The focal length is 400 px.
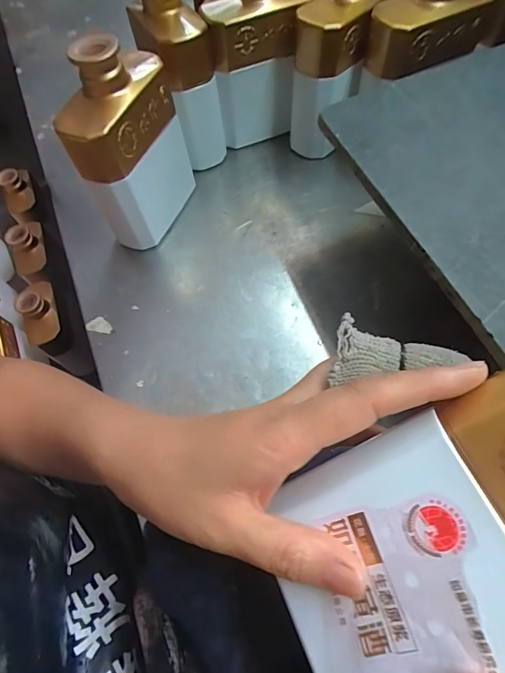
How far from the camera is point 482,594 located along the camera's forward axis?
13.0 centimetres

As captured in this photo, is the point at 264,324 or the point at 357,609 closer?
the point at 357,609

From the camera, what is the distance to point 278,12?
0.37m

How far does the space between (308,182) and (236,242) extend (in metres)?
0.12

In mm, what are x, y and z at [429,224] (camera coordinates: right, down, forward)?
(119, -75, 271)

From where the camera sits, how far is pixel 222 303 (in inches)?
15.54

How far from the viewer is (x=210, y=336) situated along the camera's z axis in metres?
0.38

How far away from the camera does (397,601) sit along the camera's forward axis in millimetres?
143

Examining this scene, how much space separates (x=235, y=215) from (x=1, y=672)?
0.40 m

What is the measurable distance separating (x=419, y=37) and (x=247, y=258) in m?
0.25

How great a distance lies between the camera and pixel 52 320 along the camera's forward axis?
0.60 metres

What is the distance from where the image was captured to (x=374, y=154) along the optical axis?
0.31m

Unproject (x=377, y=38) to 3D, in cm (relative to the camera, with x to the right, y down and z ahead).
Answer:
(11.7, -27.8, 37.6)

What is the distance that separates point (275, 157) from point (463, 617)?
1.583 feet

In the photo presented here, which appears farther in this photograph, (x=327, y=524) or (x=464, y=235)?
(x=464, y=235)

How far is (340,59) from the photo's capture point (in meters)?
0.39

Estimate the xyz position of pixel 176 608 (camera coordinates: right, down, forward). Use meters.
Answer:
(-0.039, 0.140, 0.207)

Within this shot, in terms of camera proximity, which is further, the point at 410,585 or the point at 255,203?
the point at 255,203

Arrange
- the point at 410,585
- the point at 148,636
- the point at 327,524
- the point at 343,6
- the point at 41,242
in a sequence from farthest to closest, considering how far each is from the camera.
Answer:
the point at 41,242 → the point at 343,6 → the point at 148,636 → the point at 327,524 → the point at 410,585

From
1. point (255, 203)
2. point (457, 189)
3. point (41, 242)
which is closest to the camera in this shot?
point (457, 189)

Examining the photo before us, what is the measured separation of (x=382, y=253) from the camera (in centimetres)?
40.1

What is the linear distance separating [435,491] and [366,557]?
37 mm

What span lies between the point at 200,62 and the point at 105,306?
248 mm
